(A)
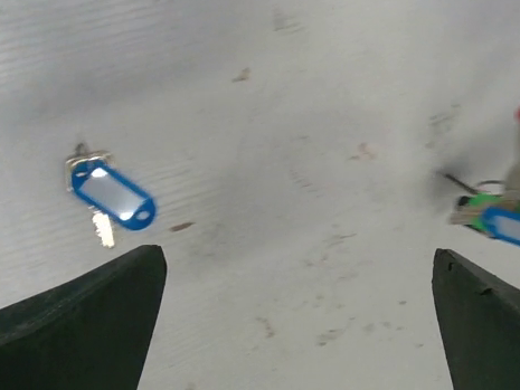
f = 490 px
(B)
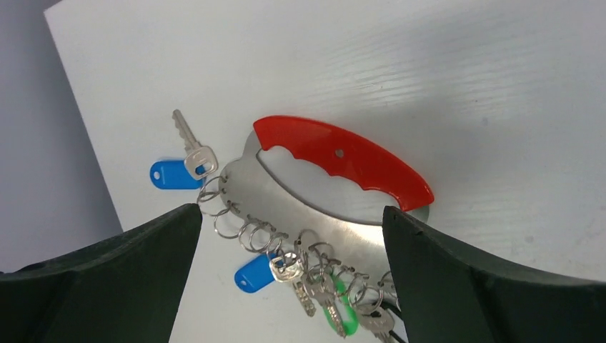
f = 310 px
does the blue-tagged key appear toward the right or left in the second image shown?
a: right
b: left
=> b
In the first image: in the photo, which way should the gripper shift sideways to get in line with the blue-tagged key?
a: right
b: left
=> a
